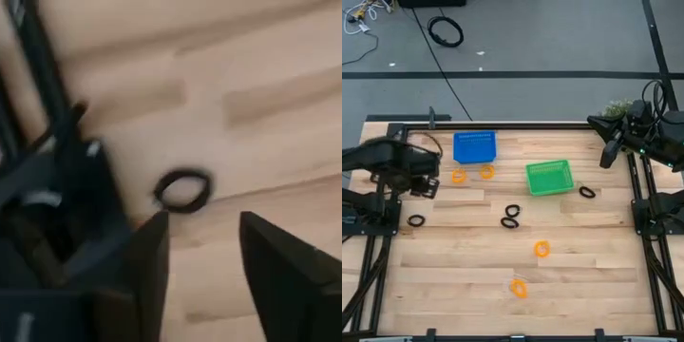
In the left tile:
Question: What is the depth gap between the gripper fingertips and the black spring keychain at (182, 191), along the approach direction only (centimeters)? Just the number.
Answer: 17.7

